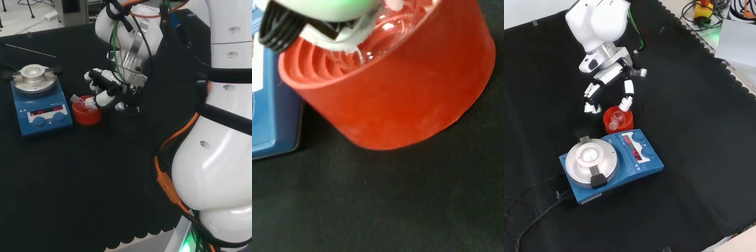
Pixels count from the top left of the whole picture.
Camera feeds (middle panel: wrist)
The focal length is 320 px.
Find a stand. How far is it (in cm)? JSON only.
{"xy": [410, 100], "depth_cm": 12.4}
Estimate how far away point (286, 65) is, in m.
0.147
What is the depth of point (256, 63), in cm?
18.7
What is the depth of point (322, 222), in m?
0.151
